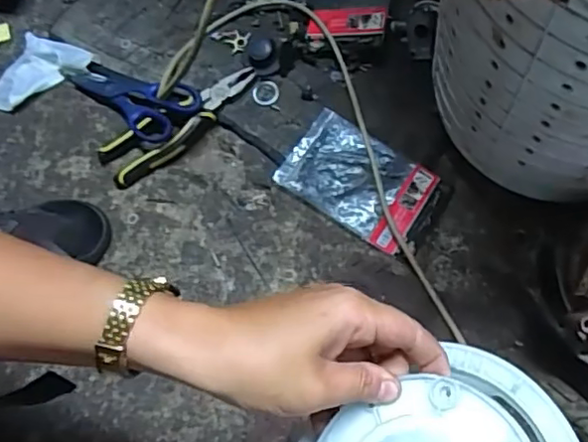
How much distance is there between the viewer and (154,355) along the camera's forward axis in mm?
297

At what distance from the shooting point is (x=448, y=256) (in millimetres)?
615

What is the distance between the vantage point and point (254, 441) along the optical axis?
58.7 cm

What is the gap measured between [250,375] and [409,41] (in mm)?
493

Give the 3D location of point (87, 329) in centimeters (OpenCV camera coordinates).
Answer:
(-9.6, 5.0, 30.1)

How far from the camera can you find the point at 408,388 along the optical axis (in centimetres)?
32.2

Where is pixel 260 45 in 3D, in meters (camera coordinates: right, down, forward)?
(-0.037, -0.209, 0.704)

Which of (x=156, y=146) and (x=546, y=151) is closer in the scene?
(x=546, y=151)

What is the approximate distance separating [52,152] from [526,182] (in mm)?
536

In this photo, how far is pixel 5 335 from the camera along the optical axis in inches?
12.14

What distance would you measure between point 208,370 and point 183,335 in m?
0.021

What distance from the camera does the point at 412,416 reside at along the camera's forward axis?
1.031 feet

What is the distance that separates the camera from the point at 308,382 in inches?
11.44

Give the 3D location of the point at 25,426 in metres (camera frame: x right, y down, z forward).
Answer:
(-0.258, 0.199, 0.634)

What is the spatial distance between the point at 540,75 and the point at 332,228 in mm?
313

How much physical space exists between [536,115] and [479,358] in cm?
19.9

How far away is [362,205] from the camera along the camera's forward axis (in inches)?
25.06

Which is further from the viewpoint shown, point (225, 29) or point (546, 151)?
point (225, 29)

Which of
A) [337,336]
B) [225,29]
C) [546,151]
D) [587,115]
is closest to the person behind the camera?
[337,336]

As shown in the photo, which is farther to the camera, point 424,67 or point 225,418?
point 424,67

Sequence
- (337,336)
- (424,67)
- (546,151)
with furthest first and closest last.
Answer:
1. (424,67)
2. (546,151)
3. (337,336)

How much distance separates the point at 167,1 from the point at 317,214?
0.343 metres

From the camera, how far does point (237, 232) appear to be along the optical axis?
2.193 ft
